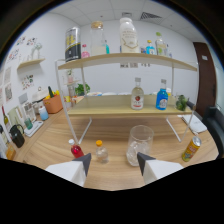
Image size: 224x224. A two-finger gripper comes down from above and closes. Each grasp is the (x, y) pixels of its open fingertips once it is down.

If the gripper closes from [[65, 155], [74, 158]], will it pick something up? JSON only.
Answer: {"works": false, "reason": "misses"}

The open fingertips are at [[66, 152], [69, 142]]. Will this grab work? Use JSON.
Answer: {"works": false, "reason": "slips"}

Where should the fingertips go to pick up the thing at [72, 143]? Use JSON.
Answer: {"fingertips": [[69, 149], [79, 145]]}

